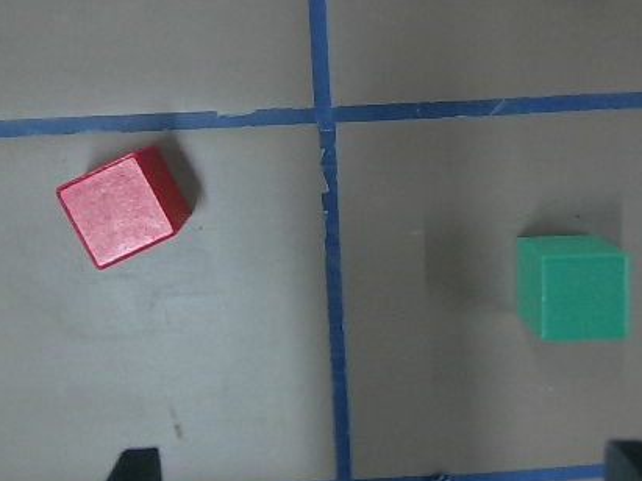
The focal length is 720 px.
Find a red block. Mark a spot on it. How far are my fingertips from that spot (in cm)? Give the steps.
Where the fingertips would meet: at (377, 458), depth ≈ 16.0 cm
Red block: at (127, 205), depth ≈ 36.8 cm
Ahead = object depth - fingertip depth = 36.8 - 16.0 = 20.8 cm
Right of the fingertips ≈ -11.2 cm
Down from the fingertips ≈ -5.3 cm
Distance = sqrt(ahead^2 + right^2 + down^2) = sqrt(20.8^2 + (-11.2)^2 + (-5.3)^2) = 24.2 cm
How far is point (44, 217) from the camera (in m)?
0.416
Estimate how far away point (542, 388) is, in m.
0.449
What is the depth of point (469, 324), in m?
0.439
